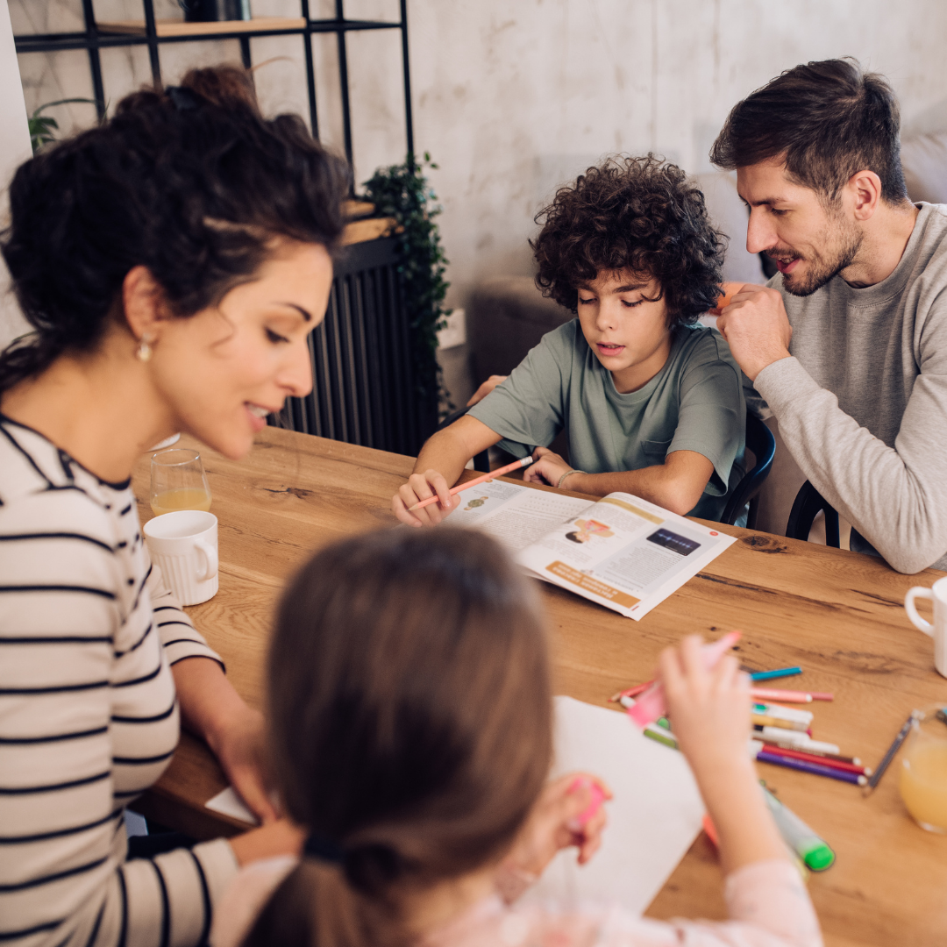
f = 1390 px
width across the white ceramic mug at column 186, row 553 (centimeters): 8
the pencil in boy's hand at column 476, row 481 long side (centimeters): 19
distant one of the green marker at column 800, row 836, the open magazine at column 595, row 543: open magazine
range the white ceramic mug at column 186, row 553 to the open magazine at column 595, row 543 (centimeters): 49
